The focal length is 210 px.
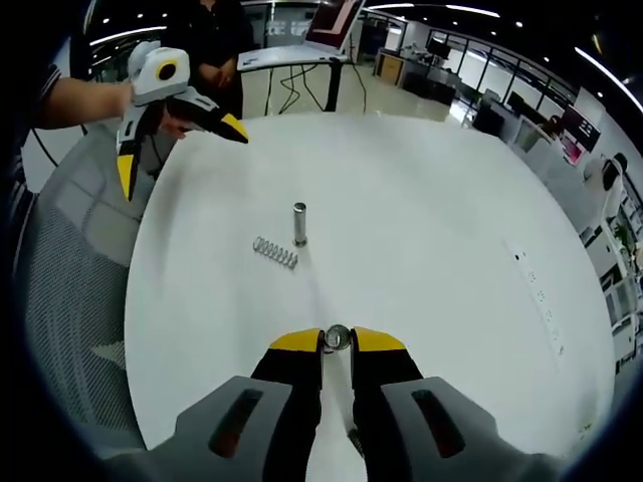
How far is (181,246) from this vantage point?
0.21 meters

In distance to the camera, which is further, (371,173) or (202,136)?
(202,136)

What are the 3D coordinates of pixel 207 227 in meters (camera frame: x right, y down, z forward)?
(-0.153, -0.013, 0.234)

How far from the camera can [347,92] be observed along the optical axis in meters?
2.86

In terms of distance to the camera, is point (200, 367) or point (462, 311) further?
point (462, 311)

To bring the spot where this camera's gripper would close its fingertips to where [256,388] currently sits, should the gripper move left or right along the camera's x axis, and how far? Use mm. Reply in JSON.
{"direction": "left", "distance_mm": 27}

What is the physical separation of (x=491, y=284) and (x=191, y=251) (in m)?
0.39

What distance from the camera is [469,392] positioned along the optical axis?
144 millimetres

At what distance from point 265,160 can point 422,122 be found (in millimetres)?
501

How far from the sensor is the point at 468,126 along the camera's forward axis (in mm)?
3062

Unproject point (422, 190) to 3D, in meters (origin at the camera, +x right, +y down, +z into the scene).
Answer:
(0.153, -0.079, 0.323)

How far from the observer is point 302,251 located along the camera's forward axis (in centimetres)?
23.1

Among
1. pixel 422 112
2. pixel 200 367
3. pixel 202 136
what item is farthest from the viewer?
pixel 422 112

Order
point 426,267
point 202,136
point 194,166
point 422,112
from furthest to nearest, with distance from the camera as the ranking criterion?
1. point 422,112
2. point 202,136
3. point 194,166
4. point 426,267

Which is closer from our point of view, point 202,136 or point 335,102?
point 202,136

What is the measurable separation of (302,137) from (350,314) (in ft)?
1.11

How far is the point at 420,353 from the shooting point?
0.569ft

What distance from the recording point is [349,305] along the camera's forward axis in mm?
199

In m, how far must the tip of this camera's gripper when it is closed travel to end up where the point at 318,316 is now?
0.07

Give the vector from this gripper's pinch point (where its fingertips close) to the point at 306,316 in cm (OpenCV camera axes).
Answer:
(-2.6, 1.2, 6.3)

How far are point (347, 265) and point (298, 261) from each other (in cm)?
5.2

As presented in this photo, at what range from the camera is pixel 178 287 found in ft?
0.60

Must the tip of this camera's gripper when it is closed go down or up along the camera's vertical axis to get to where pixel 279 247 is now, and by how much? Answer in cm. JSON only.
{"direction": "up", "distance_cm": 5.1}

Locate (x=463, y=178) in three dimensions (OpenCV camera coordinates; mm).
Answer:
(284, -127, 376)

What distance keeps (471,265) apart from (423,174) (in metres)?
0.19

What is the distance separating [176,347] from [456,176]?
20.87 inches

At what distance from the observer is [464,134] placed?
572 millimetres
